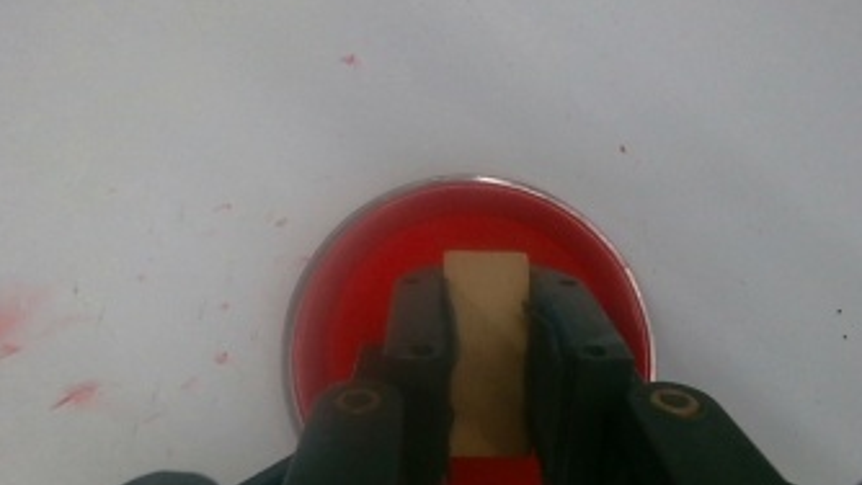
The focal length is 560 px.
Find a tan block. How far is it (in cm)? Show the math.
Location: (486, 328)
Endpoints: (486, 251), (486, 457)
Apparent span = 457 - 251 = 206 px
Real span ≈ 3.6 cm
Distance from the camera = focal length * real span / apparent span = 560 * 3.6 / 206 = 9.8 cm
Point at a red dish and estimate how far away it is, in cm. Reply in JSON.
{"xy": [344, 279], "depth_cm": 12.2}
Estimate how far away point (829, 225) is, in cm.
14.5
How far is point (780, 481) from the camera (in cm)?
5.8
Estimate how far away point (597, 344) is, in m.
0.08
